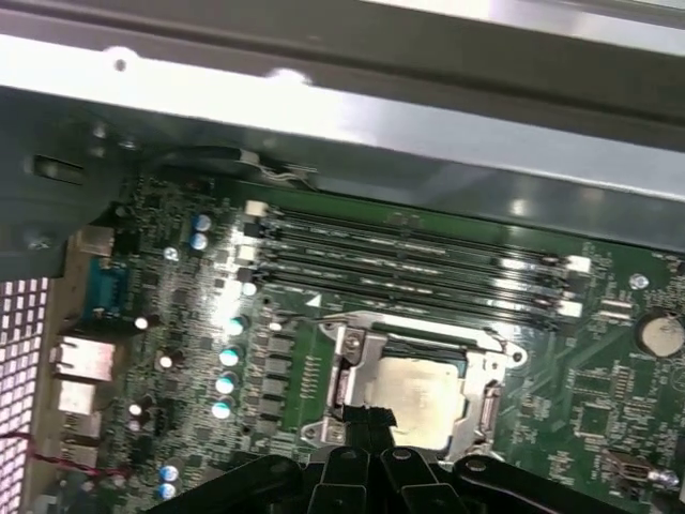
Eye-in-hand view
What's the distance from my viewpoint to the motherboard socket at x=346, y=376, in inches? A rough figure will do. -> About 8 in.
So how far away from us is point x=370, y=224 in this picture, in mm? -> 208 mm.
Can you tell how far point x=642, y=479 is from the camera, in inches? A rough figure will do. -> Approximately 8 in.
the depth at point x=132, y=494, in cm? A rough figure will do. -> Roughly 22 cm.
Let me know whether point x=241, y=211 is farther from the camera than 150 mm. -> yes
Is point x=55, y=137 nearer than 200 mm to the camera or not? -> yes
